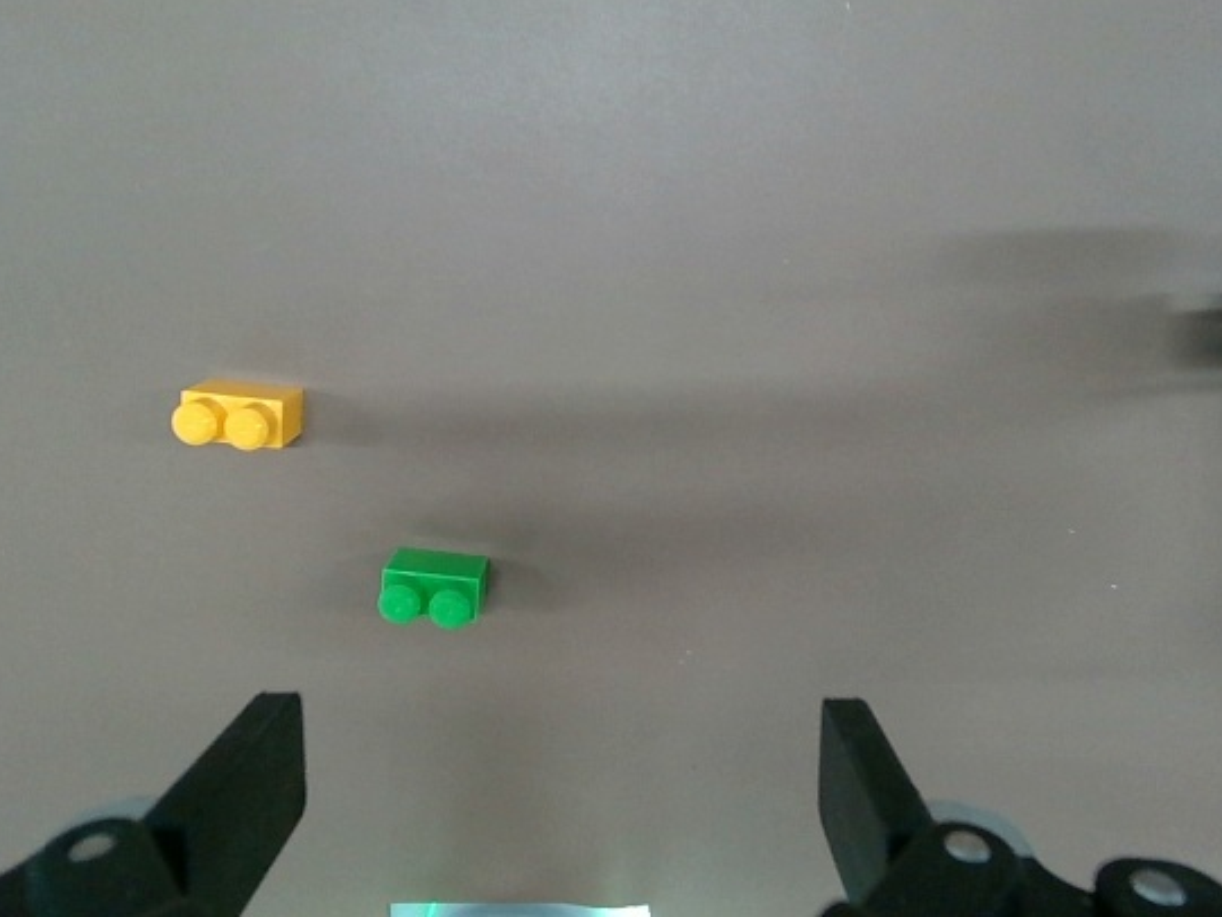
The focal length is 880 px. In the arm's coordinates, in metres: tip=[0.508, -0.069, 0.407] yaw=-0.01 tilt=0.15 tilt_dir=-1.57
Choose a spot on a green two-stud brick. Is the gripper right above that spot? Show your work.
Green two-stud brick: at (441, 588)
Where the gripper would land: (604, 333)
Offset right in the picture ≈ -0.107 m
Offset up in the picture ≈ -0.158 m
Picture right, in the arm's axes = (cos(yaw), sin(yaw)) = (cos(-0.01), sin(-0.01)) = (1.000, -0.010)
Picture up, in the arm's axes = (-sin(yaw), cos(yaw)) = (0.010, 1.000)
Move = offset right × picture right + offset up × picture up = -0.107 × (1.000, -0.010) + (-0.158) × (0.010, 1.000) = (-0.109, -0.157) m
New position = tip + move = (0.508, -0.069) + (-0.109, -0.157) = (0.399, -0.226) m
Distance to move = √((-0.109)² + (-0.157)²) = 0.191 m
Lined up (within 0.02 m)? 0.191 ≥ 0.02, so no
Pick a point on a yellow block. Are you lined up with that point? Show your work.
Yellow block: at (220, 409)
Where the gripper would land: (604, 333)
Offset right in the picture ≈ -0.236 m
Offset up in the picture ≈ -0.036 m
Picture right, in the arm's axes = (cos(yaw), sin(yaw)) = (cos(-0.01), sin(-0.01)) = (1.000, -0.010)
Picture up, in the arm's axes = (-sin(yaw), cos(yaw)) = (0.010, 1.000)
Move = offset right × picture right + offset up × picture up = -0.236 × (1.000, -0.010) + (-0.036) × (0.010, 1.000) = (-0.236, -0.034) m
New position = tip + move = (0.508, -0.069) + (-0.236, -0.034) = (0.272, -0.103) m
Distance to move = √((-0.236)² + (-0.034)²) = 0.238 m
Lined up (within 0.02 m)? 0.238 ≥ 0.02, so no
